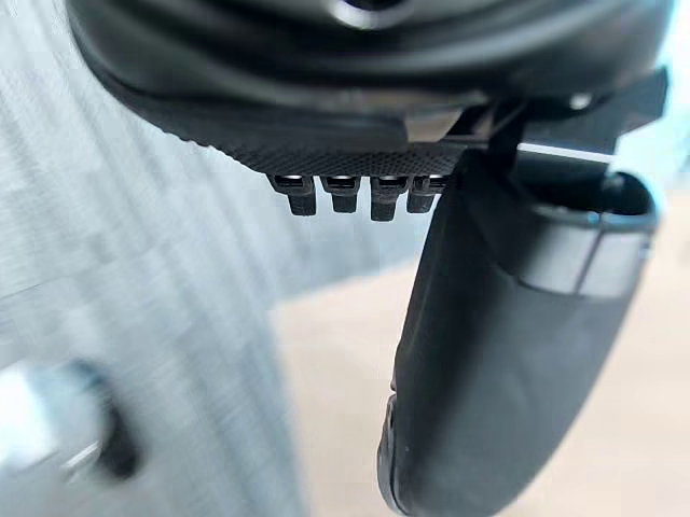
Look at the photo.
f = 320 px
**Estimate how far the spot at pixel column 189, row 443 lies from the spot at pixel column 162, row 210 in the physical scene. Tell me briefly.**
Approximately 40.4 centimetres.

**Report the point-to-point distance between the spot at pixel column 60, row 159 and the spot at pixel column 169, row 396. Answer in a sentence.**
My estimate is 41.3 centimetres.

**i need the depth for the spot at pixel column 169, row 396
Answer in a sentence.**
The depth is 53.8 centimetres.

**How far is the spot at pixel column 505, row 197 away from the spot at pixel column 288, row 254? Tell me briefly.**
Looks like 67.6 centimetres.

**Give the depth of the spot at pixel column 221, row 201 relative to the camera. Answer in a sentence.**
I'd say 63.3 centimetres.

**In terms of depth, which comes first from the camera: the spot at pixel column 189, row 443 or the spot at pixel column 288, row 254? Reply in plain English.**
The spot at pixel column 189, row 443, by the look of it.

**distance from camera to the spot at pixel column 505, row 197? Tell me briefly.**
4.5 centimetres, roughly.

